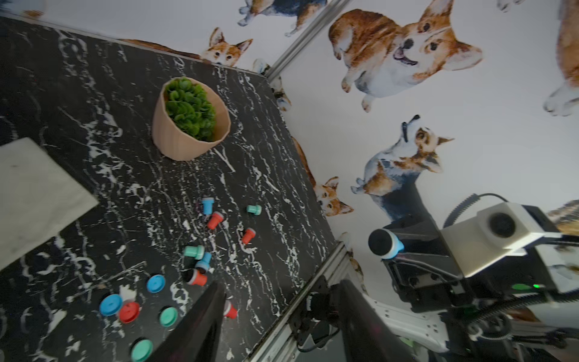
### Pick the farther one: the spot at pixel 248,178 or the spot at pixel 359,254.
The spot at pixel 359,254.

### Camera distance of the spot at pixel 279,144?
Approximately 75.1cm.

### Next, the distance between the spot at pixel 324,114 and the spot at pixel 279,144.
Approximately 21.3cm.

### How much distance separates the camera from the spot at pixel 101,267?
Approximately 31.6cm.

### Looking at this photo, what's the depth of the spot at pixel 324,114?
Approximately 78.6cm.

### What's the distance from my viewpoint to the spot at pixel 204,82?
Approximately 59.7cm.

